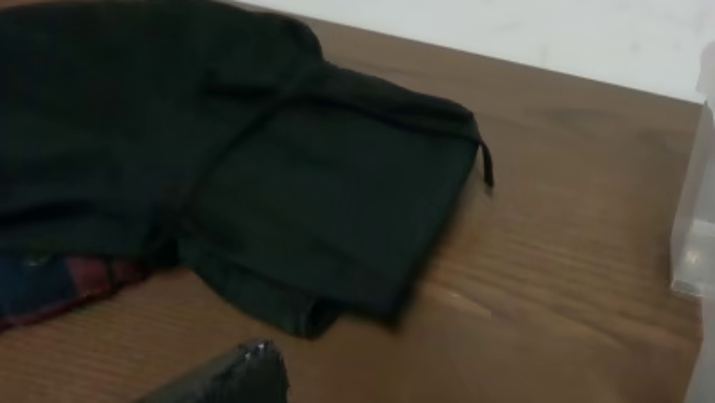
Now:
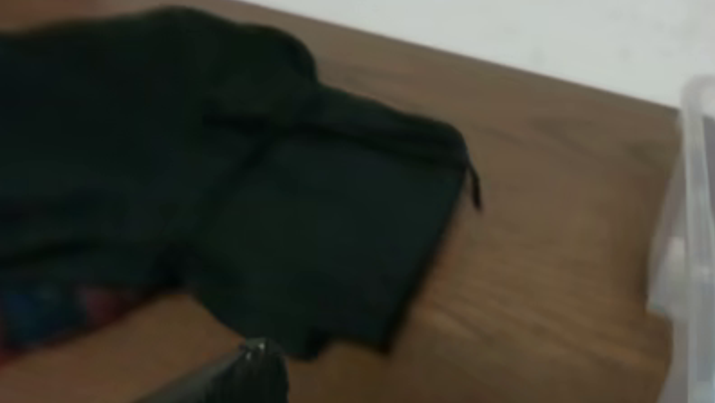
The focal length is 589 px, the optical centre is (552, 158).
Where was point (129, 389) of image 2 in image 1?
[117, 366]
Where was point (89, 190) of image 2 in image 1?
[80, 154]
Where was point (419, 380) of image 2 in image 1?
[432, 358]
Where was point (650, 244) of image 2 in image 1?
[671, 227]
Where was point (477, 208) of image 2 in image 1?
[489, 189]
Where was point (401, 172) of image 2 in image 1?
[410, 145]
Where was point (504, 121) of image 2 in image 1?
[513, 112]
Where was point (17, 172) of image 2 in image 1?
[3, 134]
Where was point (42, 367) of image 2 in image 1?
[23, 343]
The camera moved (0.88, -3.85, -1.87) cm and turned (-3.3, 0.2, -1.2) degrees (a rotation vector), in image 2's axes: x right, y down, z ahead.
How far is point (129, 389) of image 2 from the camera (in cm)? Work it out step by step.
Match in image 1: (117, 366)
Lens distortion: small
With the camera's turn undone = (117, 366) rotated by (3.3, -0.2, 1.2) degrees = (118, 320)
Parallax in y = 320 - 389 = -69 px
Pixels from centre = 320 - 158 = 162 px
Depth = (focal length * move down - pixels from centre * move ahead) / parallax = (589 * (-3.85) - 162 * (-1.87)) / (-69) = (-2267.65 - (-302.94)) / (-69) = -1964.71 / (-69) = 28.5 cm
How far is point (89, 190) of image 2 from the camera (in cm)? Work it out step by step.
Match in image 1: (80, 154)
Lens distortion: too large to triangulate
Depth ≈ 29.1 cm
